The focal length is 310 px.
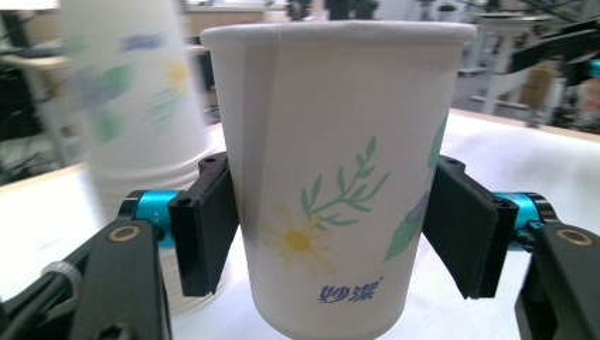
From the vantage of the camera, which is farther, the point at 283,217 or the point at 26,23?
the point at 26,23

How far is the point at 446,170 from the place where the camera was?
0.086 meters

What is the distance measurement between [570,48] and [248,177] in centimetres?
43.8

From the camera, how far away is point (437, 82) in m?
0.066

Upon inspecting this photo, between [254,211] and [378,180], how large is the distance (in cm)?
3.3

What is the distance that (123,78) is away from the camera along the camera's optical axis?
0.132m

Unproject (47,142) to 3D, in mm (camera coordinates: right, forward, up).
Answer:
(-1712, 2063, 185)

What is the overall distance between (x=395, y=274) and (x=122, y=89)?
13.2 centimetres

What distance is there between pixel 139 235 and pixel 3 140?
280.3 cm

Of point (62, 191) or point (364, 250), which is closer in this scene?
point (364, 250)

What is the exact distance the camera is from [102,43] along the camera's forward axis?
4.95 inches

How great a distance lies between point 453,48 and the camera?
0.209 ft

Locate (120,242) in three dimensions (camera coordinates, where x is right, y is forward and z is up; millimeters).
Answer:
(-36, 62, -15)

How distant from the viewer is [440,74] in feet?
0.213

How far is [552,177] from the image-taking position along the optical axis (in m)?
0.370

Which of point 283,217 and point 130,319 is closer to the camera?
point 130,319

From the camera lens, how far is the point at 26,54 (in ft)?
3.956

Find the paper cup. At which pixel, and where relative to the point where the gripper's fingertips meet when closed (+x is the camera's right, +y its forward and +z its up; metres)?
(340,191), offset (-0.001, -0.044, 0.002)
